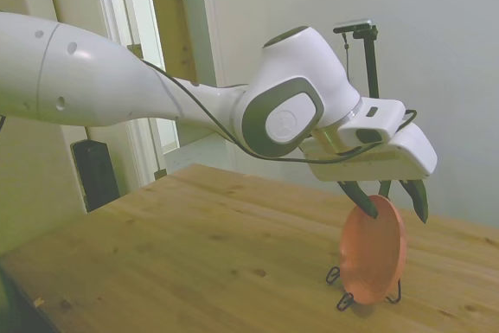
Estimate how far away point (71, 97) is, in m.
0.329
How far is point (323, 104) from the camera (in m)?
0.433
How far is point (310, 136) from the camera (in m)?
0.539
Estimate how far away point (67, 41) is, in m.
0.327
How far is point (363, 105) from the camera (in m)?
0.455
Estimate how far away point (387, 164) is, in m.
0.461
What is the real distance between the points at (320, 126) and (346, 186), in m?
0.155
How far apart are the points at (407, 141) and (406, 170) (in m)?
0.054
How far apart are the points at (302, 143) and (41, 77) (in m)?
0.388
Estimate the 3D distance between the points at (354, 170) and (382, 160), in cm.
5.7
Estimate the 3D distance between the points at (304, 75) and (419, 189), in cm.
23.8
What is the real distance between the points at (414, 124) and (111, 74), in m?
0.369
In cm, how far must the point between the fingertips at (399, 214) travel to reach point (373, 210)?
4.1
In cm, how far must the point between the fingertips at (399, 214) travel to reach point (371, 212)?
4.3
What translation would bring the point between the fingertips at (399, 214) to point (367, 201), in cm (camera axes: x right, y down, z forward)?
-4.3, -1.6, 2.2
